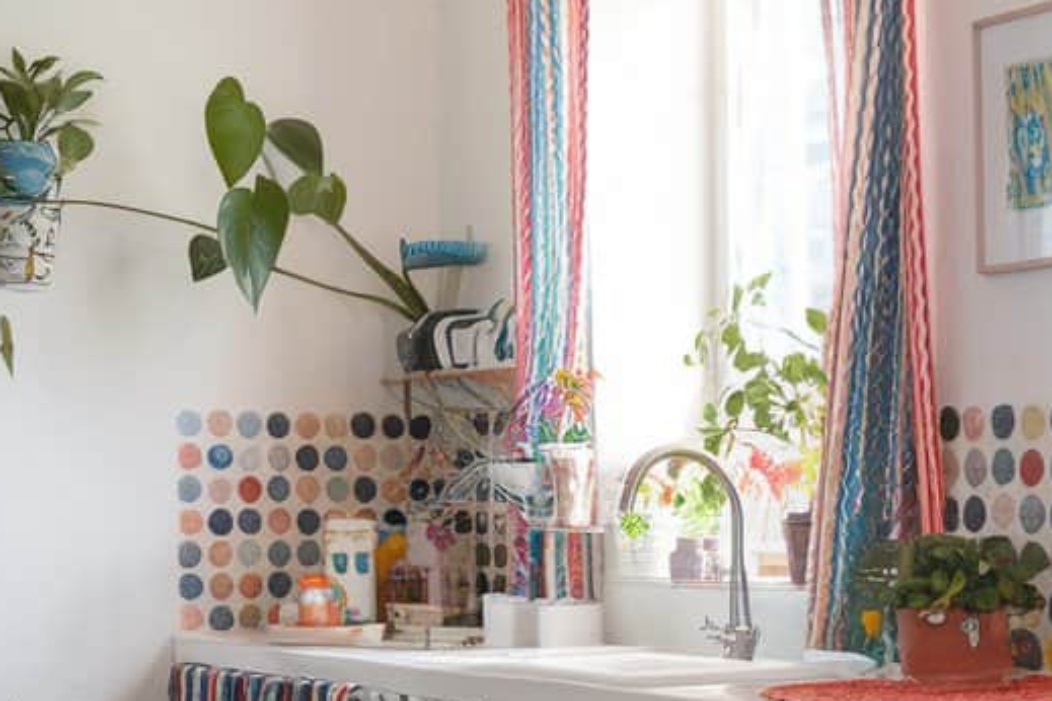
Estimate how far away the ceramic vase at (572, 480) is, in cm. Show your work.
Edge pixels: (566, 442), (575, 529)
Actual span ≈ 18.1 cm
Apparent span = √((575 - 566)² + (529 - 442)²) = 87 px
Focal length ≈ 2300 px
Depth = focal length × actual span / apparent span = 2300 × 18.1 / 87 = 478.5 cm
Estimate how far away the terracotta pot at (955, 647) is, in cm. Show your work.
Edge pixels: (898, 647), (1011, 647)
Actual span ≈ 16.2 cm
Apparent span = 1011 - 898 = 113 px
Depth = focal length × actual span / apparent span = 2300 × 16.2 / 113 = 329.7 cm
